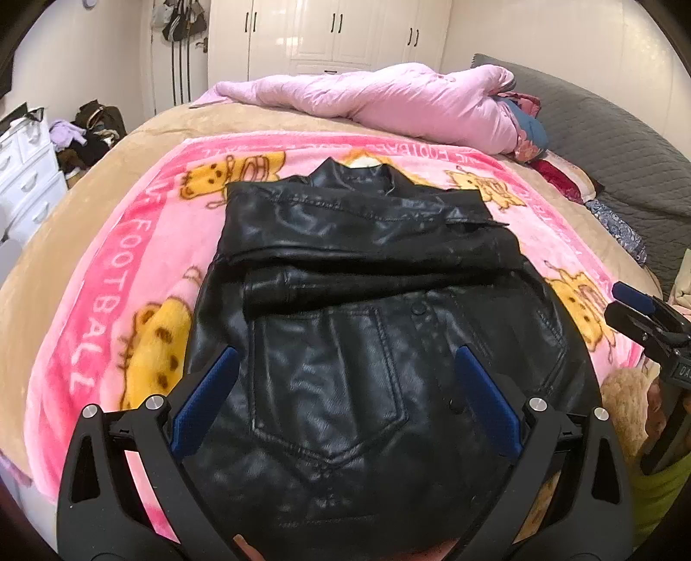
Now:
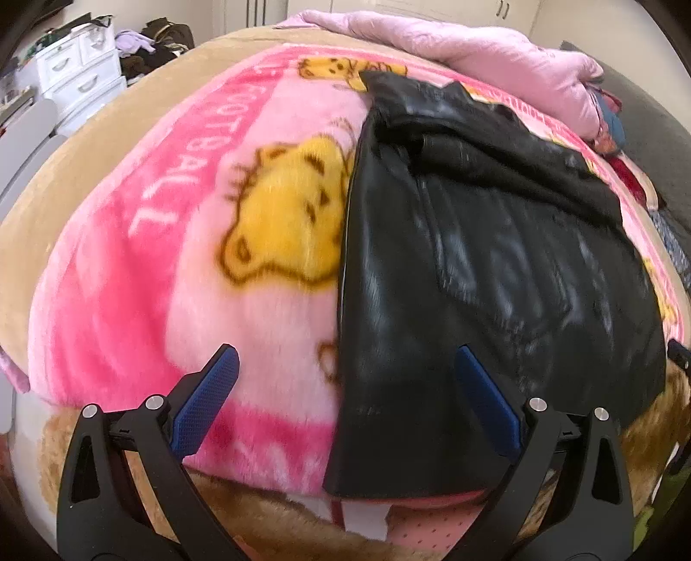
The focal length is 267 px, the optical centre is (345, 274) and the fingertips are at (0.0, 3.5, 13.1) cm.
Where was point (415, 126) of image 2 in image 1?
[249, 262]
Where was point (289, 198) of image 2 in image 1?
[147, 374]
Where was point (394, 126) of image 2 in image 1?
[235, 263]
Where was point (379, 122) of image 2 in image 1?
[220, 265]
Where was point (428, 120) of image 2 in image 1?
[259, 254]
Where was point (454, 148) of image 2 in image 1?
[279, 284]
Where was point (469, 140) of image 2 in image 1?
[301, 263]
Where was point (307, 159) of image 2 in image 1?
[158, 332]
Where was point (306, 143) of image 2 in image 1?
[164, 304]
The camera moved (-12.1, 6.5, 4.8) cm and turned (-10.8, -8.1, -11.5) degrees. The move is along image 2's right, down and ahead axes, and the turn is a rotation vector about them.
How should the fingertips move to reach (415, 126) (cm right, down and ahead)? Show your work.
Match in image 1: (249, 262)
Lens distortion: too large to triangulate
Depth ≈ 22.4 cm
Right of the camera ≈ 6.8 cm
Down from the camera ≈ -14.4 cm
Offset = (right, down, depth) - fingertips = (6.8, -14.4, 22.4) - (0.0, 3.5, 13.1) = (6.8, -17.9, 9.3) cm
Is that point where the fingertips would close? no
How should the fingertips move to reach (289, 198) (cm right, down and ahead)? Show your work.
Match in image 1: (147, 374)
Lens distortion: too large to triangulate
Depth ≈ 15.6 cm
Right of the camera ≈ -3.4 cm
Down from the camera ≈ -4.7 cm
Offset = (right, down, depth) - fingertips = (-3.4, -4.7, 15.6) - (0.0, 3.5, 13.1) = (-3.4, -8.2, 2.5) cm
Is that point where the fingertips would close? no
